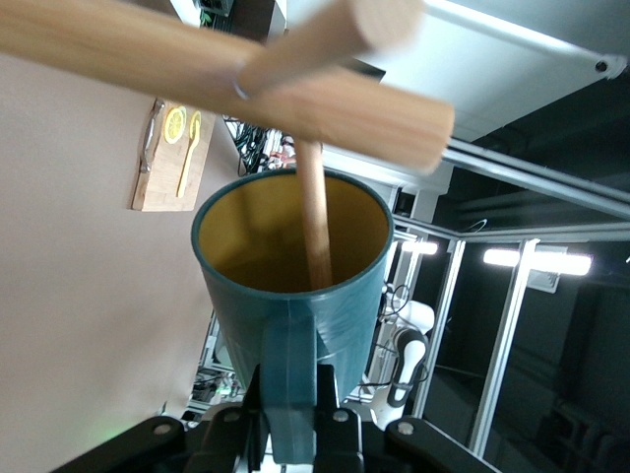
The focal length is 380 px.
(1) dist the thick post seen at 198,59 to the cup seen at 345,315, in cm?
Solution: About 9.3 centimetres
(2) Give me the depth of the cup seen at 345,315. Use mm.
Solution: About 138 millimetres
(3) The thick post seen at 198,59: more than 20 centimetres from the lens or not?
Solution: No
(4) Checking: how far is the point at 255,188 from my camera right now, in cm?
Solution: About 16.3 centimetres
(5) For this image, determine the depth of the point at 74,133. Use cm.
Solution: About 34.0 centimetres
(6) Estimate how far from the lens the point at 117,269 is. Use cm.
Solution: About 51.1 centimetres
